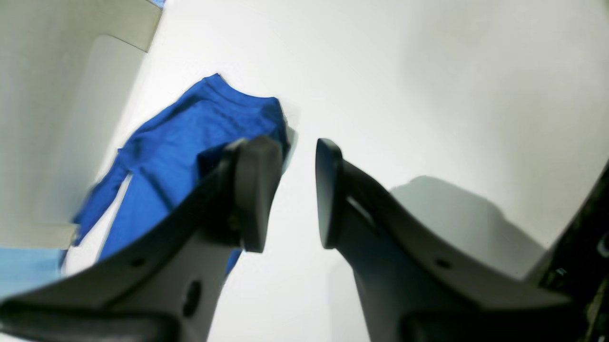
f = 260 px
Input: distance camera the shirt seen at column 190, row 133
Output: 37.2 centimeters
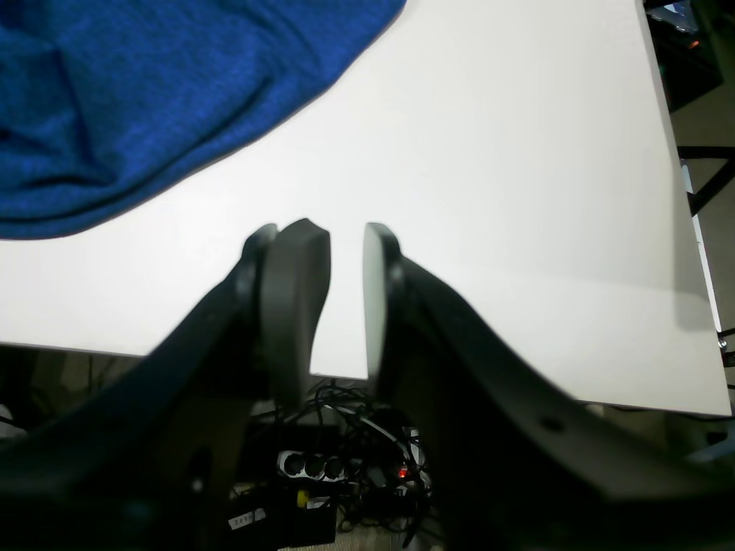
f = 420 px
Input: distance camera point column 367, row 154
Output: 24.9 centimeters
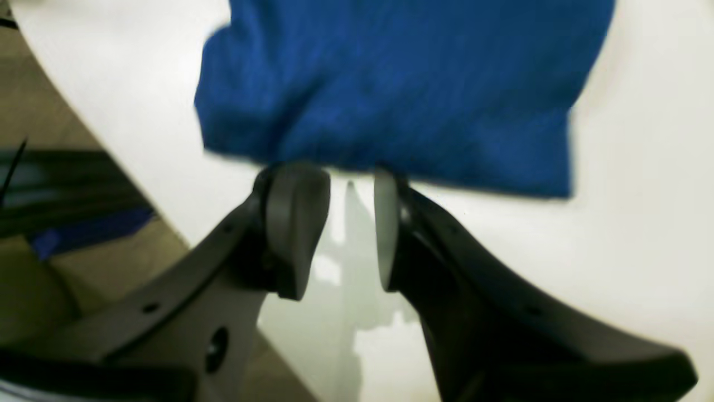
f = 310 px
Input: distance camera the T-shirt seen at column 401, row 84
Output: 17.5 centimeters
